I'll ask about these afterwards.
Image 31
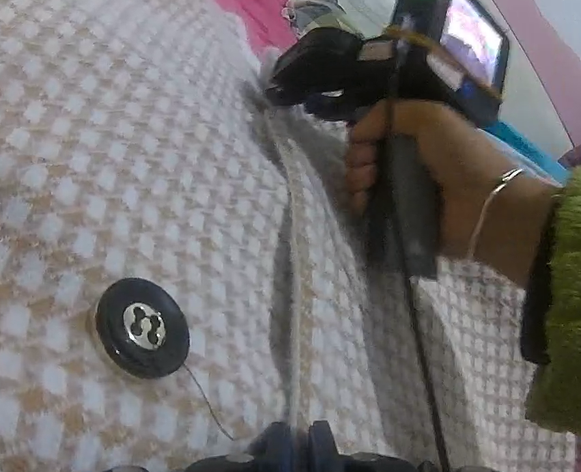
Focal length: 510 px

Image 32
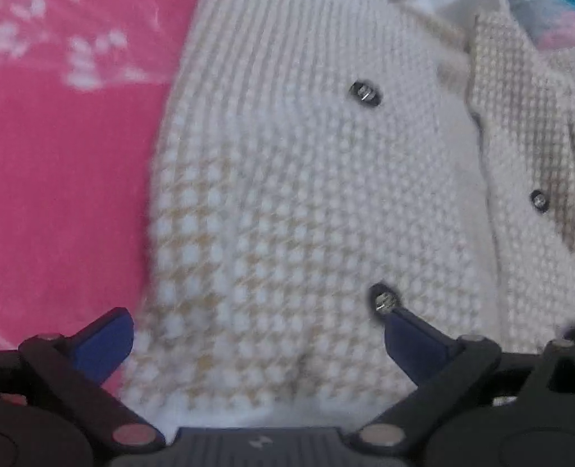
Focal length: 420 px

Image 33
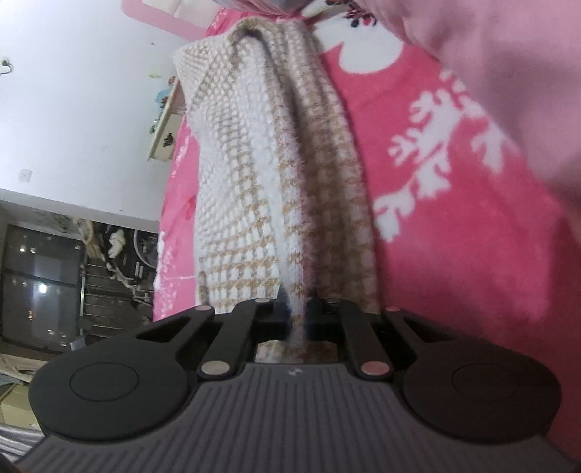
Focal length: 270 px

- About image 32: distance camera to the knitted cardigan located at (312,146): 28 centimeters.
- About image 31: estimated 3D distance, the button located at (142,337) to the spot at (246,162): 14 centimeters.
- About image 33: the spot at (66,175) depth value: 127 centimeters.
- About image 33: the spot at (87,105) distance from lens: 131 centimeters.
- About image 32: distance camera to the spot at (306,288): 23 centimeters.
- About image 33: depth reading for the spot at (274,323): 9 centimeters.
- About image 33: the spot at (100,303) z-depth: 252 centimeters.
